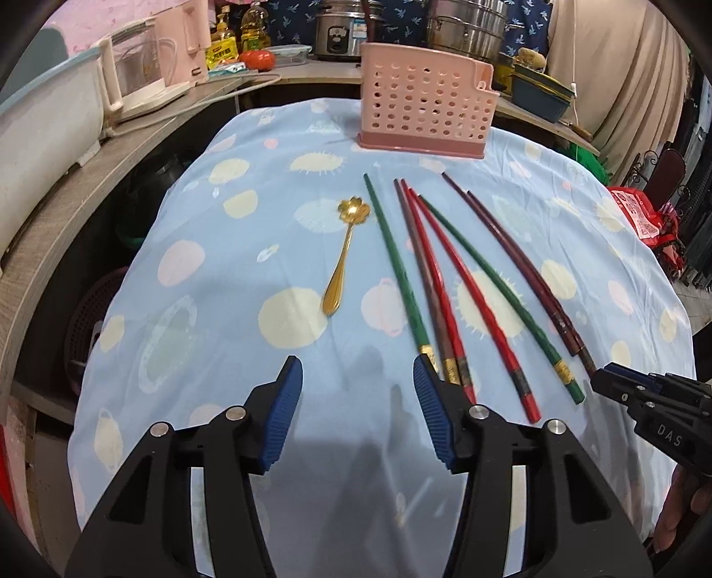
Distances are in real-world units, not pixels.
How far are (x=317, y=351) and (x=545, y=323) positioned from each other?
179 millimetres

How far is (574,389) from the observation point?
14.5 cm

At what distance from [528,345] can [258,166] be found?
1.065 feet

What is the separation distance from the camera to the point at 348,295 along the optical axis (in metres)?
0.189

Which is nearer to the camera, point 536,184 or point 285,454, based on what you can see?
point 285,454

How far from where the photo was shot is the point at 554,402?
0.472 feet

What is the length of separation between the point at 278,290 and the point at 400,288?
0.283 feet

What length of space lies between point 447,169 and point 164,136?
384 mm

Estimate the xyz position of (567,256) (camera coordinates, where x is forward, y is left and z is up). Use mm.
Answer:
(231, -228, 34)

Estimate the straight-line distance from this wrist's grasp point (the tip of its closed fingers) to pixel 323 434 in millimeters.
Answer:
47

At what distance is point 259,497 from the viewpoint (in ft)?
0.345

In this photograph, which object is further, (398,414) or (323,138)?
(323,138)

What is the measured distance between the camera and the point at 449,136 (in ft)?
1.021

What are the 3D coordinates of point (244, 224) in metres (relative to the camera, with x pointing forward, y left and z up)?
(0.222, 0.099, 0.056)

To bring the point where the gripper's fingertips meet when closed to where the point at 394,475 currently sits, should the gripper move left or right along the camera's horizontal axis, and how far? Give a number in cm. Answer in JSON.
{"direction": "right", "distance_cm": 2.0}

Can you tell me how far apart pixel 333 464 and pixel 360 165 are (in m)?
0.287

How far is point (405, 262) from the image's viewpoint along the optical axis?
0.689ft

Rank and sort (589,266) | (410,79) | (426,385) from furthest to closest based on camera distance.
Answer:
(410,79)
(589,266)
(426,385)

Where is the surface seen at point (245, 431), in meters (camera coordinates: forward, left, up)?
(0.071, 0.034, -0.044)

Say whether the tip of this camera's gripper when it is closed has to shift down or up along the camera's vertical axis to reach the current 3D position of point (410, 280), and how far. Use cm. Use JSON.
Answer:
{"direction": "up", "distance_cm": 4.1}

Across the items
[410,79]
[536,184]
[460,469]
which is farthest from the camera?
[536,184]

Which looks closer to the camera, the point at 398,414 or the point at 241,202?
the point at 398,414

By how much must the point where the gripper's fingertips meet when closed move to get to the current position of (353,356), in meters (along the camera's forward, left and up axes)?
(0.033, 0.002, -0.006)

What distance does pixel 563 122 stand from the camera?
25.77 inches

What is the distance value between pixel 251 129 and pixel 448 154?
0.937 ft

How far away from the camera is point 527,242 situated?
0.237 meters

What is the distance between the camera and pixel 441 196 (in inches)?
10.50
